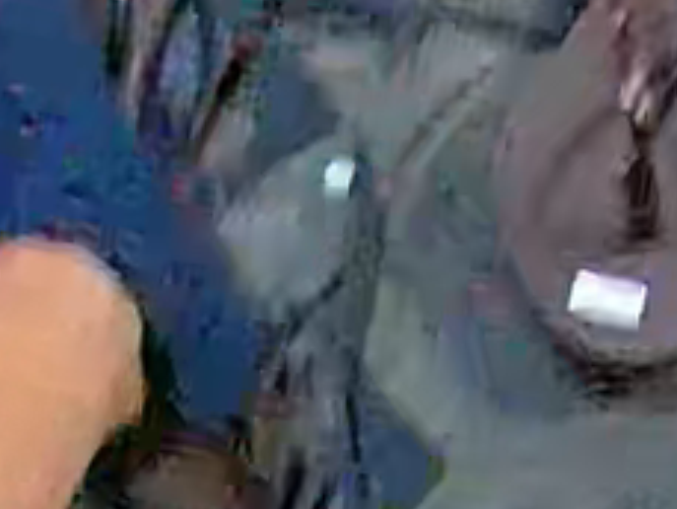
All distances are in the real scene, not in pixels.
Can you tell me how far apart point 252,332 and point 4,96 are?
0.126 m

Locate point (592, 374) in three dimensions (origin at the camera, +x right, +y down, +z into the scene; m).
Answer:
(0.086, 0.040, 0.595)

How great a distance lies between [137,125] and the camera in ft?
2.133

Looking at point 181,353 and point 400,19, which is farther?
point 400,19

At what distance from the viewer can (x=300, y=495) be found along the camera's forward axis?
1.888ft

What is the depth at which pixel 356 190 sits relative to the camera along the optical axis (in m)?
0.642

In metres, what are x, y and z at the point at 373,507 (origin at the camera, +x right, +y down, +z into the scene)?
(0.011, 0.083, 0.578)

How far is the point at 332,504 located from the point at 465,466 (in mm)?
47

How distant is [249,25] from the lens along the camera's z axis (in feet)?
2.213

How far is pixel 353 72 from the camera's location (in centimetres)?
66.6

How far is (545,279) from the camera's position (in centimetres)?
61.3

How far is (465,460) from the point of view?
588 millimetres

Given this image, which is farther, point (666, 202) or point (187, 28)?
point (187, 28)

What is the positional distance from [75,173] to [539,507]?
0.661ft

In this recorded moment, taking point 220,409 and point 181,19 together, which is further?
point 181,19

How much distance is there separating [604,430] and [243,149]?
0.168 meters

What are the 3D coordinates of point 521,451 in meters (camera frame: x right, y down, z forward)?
(0.061, 0.066, 0.589)

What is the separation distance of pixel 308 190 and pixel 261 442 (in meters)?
0.103

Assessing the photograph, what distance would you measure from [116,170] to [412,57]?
0.117 meters

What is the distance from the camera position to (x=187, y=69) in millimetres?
663

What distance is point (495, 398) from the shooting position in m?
0.598
